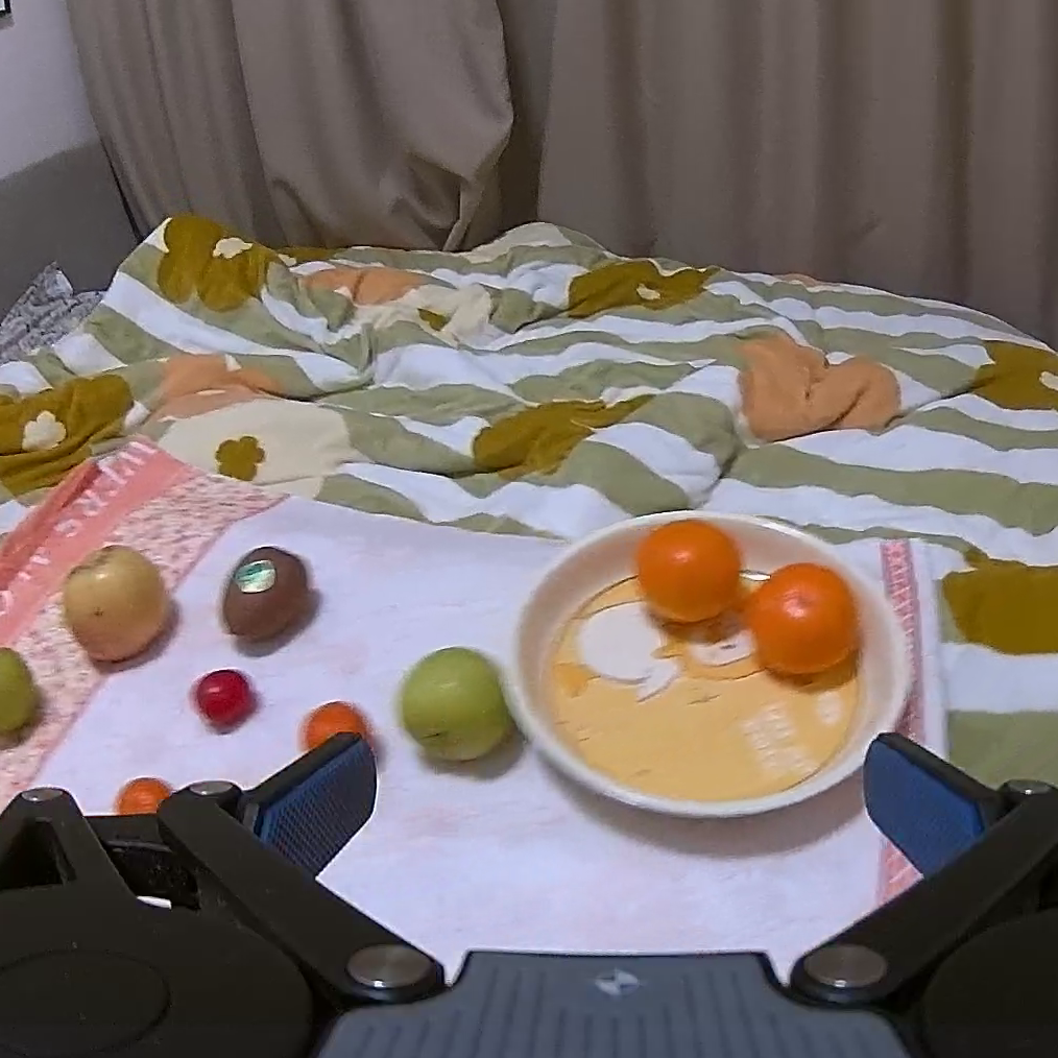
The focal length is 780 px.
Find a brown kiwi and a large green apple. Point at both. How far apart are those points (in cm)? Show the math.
Brown kiwi: at (267, 594), depth ≈ 41.6 cm
Large green apple: at (455, 703), depth ≈ 34.6 cm
Difference across the image ≈ 13.4 cm
Depth difference = 41.6 - 34.6 = 7.0 cm
Straight-line distance = √(difference across the image² + depth difference²) = √(13.4² + 7.0²) = 15.1 cm
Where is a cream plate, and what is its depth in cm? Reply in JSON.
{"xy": [891, 635], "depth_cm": 37.6}
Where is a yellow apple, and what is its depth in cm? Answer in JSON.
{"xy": [116, 604], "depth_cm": 39.7}
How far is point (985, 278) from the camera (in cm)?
133.2
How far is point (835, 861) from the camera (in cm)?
31.8
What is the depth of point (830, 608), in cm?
37.6
